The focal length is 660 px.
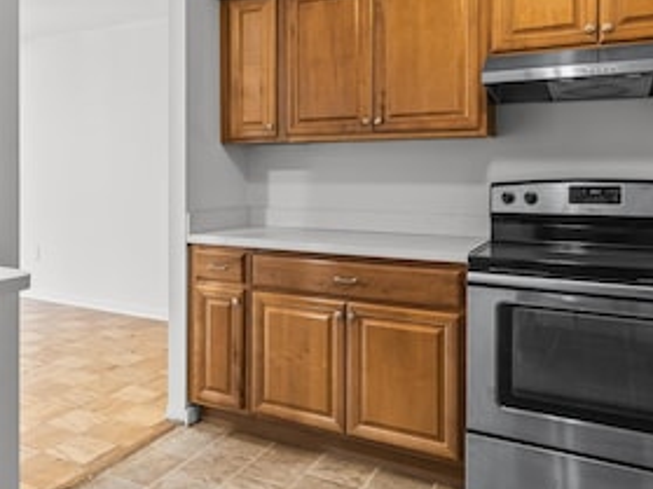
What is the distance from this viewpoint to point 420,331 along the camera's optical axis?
8.84 feet

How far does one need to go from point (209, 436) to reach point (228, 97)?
1633 millimetres

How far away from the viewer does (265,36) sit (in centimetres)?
317

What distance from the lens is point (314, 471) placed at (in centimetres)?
282

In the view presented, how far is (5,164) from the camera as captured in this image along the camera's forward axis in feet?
6.64

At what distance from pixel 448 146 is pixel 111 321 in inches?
119

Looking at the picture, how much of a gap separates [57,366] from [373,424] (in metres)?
2.07

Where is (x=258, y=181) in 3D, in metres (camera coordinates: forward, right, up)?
(3.60, -0.39, 0.35)

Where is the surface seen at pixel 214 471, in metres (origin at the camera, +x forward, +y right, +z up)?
(2.71, -0.47, -0.91)

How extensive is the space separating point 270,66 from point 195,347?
140 cm

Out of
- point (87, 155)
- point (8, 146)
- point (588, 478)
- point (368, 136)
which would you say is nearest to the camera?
point (8, 146)

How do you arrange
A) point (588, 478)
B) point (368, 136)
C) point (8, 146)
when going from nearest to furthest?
point (8, 146) < point (588, 478) < point (368, 136)

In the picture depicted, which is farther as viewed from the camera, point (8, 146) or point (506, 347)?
point (506, 347)

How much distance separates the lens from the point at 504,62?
270 cm

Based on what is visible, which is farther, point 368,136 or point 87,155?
point 87,155

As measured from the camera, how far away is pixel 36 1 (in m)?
4.28

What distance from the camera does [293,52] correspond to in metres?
3.14

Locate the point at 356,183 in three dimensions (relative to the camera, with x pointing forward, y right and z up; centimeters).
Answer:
(340, 12, 31)

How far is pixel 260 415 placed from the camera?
302 centimetres

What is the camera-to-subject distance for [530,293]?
8.06 ft

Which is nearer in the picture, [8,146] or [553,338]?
[8,146]

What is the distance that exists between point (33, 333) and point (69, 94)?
2082 millimetres

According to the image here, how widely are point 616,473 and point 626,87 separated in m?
1.35
